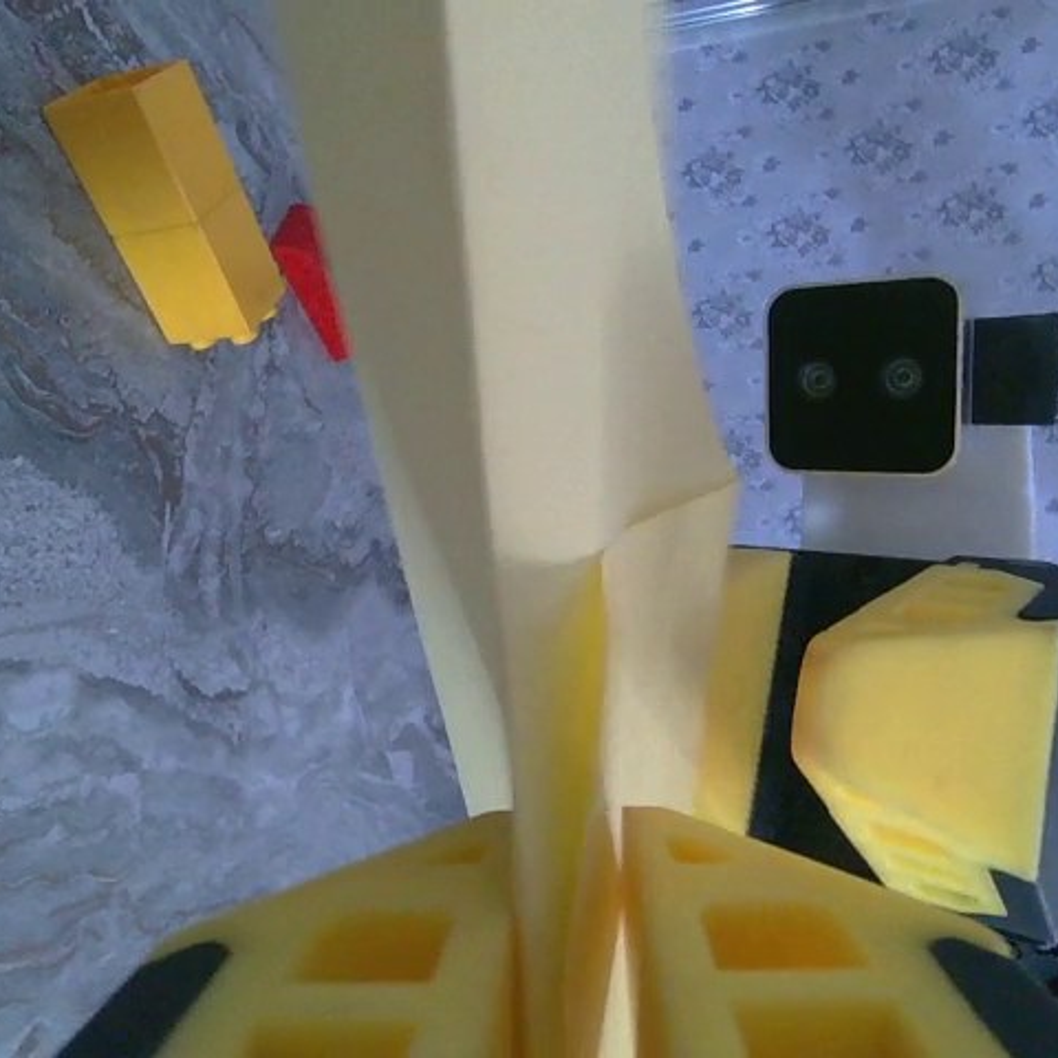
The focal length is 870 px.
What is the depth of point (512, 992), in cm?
6.4
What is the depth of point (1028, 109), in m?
0.63
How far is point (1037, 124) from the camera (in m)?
0.63
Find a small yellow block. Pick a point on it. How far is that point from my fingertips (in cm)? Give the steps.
Where the fingertips would meet: at (574, 855), depth: about 9.3 cm
Small yellow block: at (166, 201), depth: about 25.7 cm
Forward = object depth - fingertip depth = 25.7 - 9.3 = 16.4 cm
Right of the fingertips: about -12.0 cm
Down from the fingertips: about -13.3 cm
Distance = sqrt(forward^2 + right^2 + down^2) = sqrt(16.4^2 + (-12.0)^2 + (-13.3)^2) = 24.3 cm
